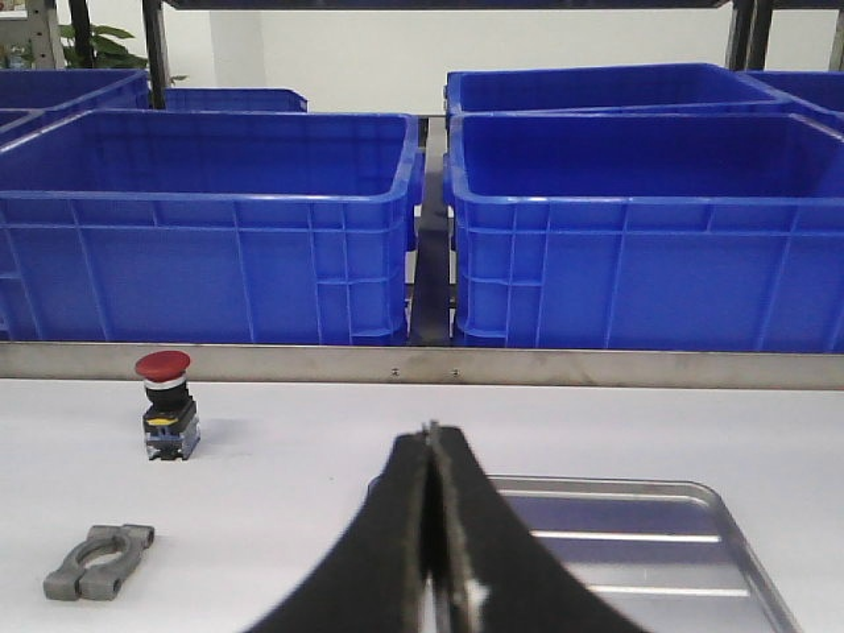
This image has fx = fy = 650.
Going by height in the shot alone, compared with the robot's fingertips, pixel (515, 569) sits lower.
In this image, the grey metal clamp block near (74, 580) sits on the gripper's left.
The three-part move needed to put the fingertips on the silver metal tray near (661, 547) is 14.2cm to the right, 20.8cm down and 22.2cm forward.
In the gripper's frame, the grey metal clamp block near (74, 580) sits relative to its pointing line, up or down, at 19.9cm down.
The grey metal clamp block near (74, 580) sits 36.0cm from the camera.
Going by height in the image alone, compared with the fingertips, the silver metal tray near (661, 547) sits lower.
